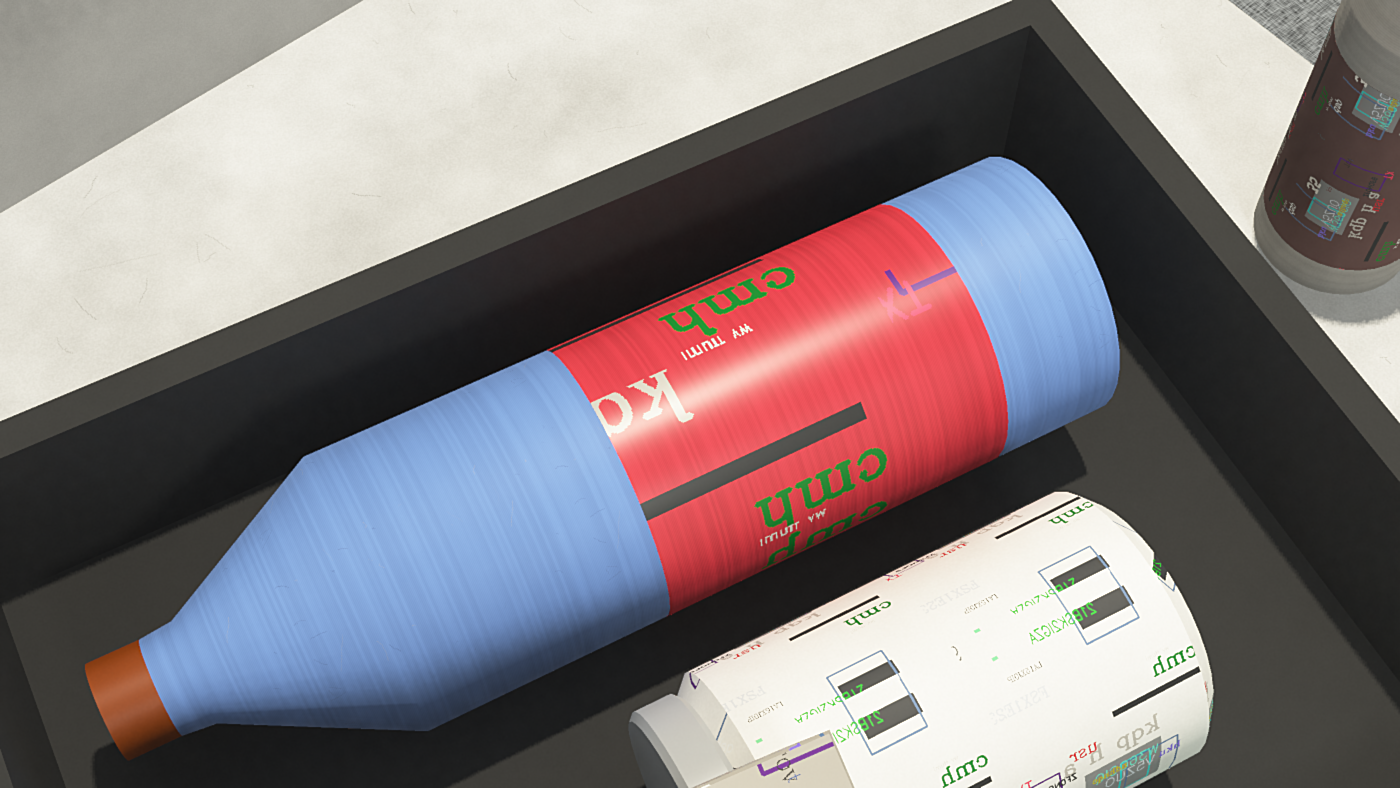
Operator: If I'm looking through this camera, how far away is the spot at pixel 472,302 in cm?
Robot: Its depth is about 58.4cm.
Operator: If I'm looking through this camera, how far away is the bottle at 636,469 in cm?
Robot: Its depth is about 51.5cm.
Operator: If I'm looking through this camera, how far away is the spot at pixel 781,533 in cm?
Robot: Its depth is about 53.9cm.
